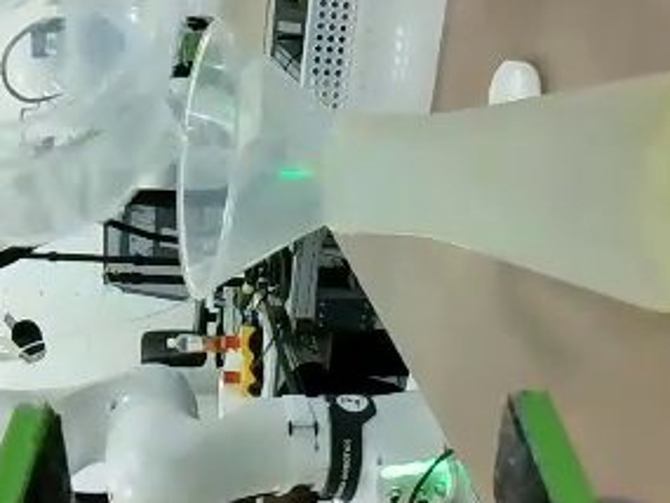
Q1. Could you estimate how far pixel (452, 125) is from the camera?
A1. It's about 12.1 in away.

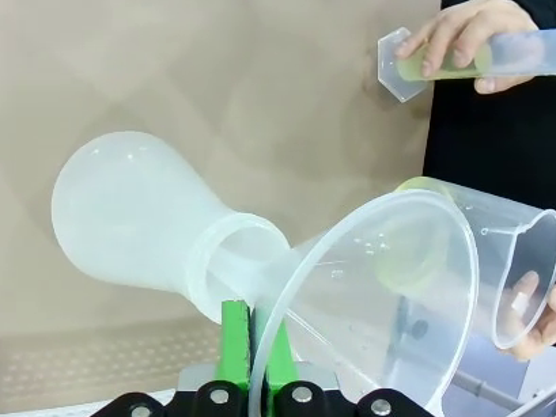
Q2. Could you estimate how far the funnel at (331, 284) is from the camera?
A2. It's about 7.0 in away.

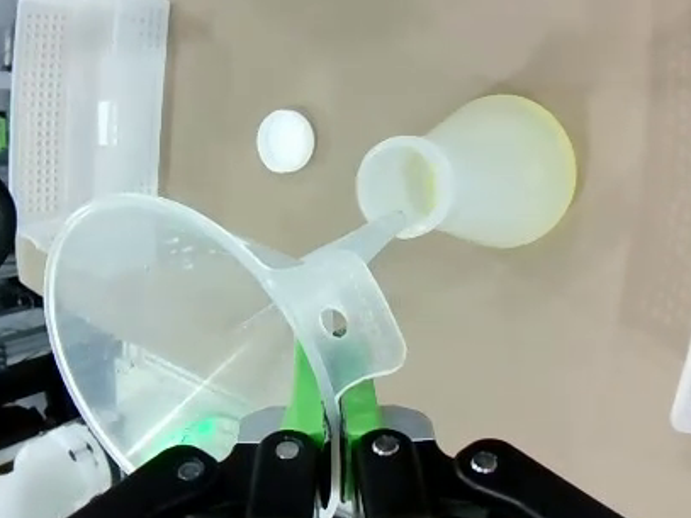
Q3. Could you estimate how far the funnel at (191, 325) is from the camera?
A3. It's about 7.3 in away.

